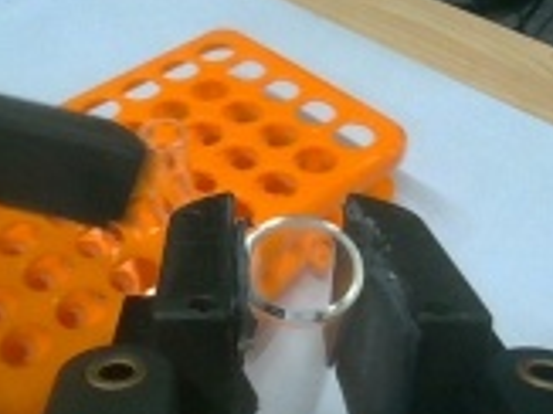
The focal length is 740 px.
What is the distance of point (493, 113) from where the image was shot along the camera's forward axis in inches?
15.70

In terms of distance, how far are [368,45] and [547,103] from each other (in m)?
0.108

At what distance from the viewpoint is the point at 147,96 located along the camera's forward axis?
362 millimetres

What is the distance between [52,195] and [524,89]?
1.163 feet

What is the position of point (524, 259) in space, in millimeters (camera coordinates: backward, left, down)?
(-327, -106, 23)

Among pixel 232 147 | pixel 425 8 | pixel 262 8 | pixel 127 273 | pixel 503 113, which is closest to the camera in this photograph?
pixel 127 273

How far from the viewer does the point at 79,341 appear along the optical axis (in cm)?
23.6

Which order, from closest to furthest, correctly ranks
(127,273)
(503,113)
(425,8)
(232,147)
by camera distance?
(127,273)
(232,147)
(503,113)
(425,8)

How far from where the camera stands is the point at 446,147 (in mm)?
380

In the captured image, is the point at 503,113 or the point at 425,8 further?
the point at 425,8

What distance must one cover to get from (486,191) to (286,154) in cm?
11.0

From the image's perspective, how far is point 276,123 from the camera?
31.8 centimetres

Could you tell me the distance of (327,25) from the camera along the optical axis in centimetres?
46.5

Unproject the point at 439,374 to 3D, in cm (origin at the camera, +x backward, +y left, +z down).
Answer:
(-7.2, -1.6, 1.6)

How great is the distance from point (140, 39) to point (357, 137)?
171 millimetres

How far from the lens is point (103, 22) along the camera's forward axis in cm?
46.9

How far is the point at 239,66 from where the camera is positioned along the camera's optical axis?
354 mm

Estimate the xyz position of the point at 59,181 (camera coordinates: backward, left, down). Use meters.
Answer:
(-0.159, 0.048, -0.006)

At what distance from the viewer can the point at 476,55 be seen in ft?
1.555

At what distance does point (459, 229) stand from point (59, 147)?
0.745ft

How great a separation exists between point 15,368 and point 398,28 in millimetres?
354
